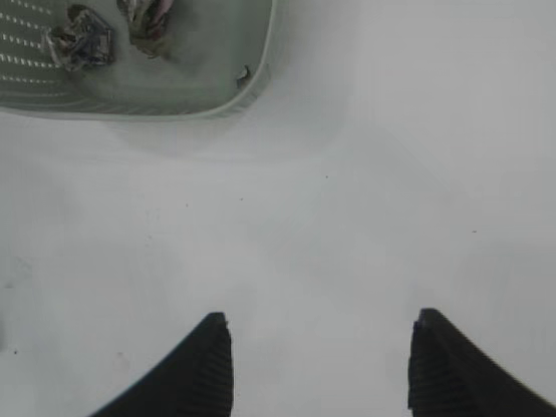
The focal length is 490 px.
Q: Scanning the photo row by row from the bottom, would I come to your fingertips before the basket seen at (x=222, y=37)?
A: yes
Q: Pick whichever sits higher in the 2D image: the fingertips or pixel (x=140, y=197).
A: pixel (x=140, y=197)
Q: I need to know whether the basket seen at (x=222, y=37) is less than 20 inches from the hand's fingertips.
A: yes
